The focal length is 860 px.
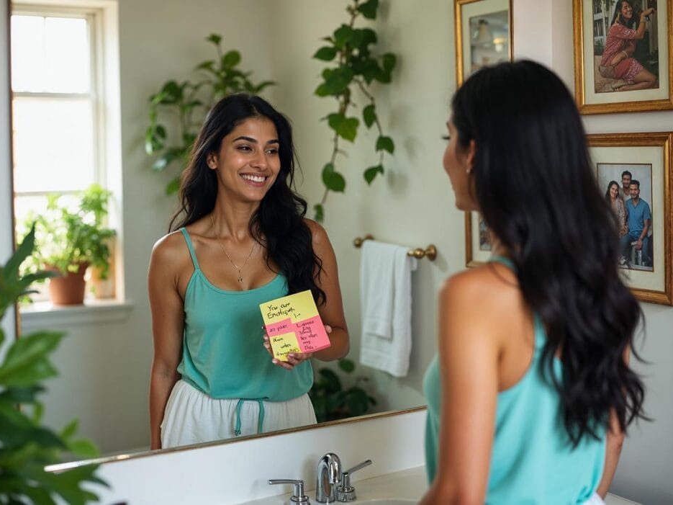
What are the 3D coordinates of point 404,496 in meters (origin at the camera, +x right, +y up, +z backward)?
(0.13, -0.46, -1.63)

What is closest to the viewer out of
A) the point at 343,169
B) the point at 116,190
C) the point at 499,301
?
the point at 499,301

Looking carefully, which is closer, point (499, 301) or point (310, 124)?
point (499, 301)

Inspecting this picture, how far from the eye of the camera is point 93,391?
1.50 m

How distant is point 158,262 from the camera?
5.08 feet

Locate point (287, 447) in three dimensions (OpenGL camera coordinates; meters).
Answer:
(-0.09, -0.38, -1.66)

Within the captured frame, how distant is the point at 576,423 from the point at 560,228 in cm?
25

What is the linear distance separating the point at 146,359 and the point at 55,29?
23.3 inches

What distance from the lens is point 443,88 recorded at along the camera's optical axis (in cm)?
188

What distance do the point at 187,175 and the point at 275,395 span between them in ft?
1.49

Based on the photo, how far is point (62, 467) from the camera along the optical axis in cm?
144

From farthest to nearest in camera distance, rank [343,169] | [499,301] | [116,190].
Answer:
[343,169]
[116,190]
[499,301]

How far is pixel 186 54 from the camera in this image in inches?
60.7

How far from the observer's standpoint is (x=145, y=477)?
1.52 metres

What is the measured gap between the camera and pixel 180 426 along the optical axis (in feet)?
5.21

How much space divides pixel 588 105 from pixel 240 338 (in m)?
0.87

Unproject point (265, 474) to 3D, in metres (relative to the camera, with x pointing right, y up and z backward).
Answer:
(-0.13, -0.42, -1.63)

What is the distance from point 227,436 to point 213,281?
30cm

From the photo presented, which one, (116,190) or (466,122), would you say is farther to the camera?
(116,190)

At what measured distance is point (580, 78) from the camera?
181 cm

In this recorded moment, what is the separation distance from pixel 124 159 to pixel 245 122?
23 centimetres

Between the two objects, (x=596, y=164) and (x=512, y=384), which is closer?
(x=512, y=384)

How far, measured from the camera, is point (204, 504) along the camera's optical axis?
1.57 m
